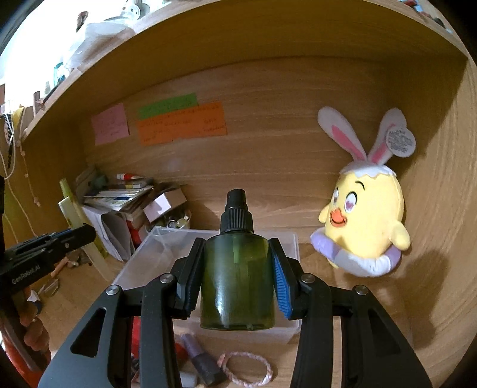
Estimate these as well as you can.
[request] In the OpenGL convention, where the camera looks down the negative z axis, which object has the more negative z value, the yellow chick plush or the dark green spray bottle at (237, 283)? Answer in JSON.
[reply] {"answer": "the yellow chick plush"}
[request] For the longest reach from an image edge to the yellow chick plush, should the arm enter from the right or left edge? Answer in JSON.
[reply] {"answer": "left"}
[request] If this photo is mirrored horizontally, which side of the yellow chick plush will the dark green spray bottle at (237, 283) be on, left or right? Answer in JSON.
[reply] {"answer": "right"}
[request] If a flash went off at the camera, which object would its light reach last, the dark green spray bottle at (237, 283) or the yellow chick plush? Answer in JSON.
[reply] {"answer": "the yellow chick plush"}
